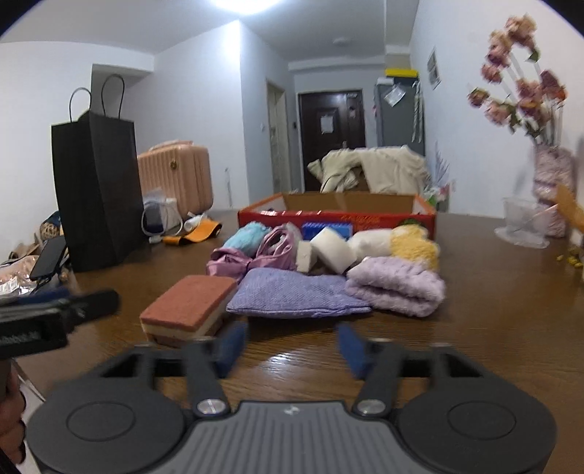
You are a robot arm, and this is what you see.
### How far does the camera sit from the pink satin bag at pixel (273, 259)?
32.6 centimeters.

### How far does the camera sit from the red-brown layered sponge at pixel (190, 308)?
24.2 centimeters.

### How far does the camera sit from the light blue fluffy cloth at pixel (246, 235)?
39.5 centimeters.

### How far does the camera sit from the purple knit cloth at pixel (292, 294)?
26.0 centimeters.

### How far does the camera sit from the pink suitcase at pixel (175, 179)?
70.6 centimeters.

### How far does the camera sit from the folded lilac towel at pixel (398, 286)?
25.4 centimeters.

